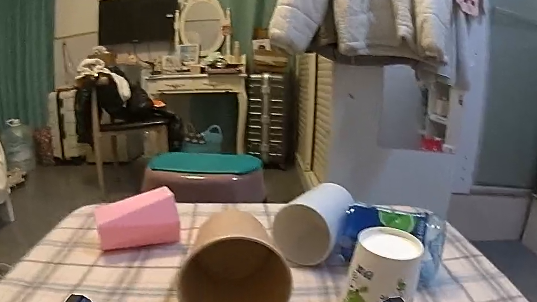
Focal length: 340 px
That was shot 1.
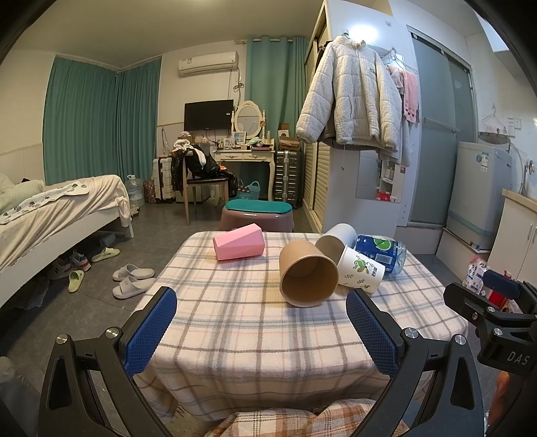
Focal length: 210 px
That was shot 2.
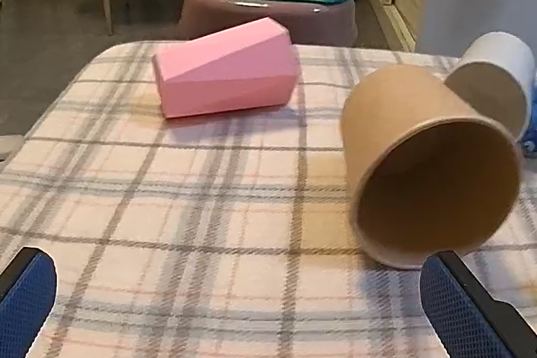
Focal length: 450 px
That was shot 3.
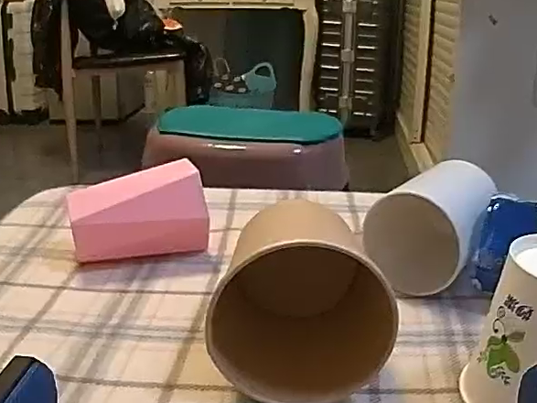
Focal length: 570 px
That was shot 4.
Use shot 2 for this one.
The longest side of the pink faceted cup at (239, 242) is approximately 10.2 cm.
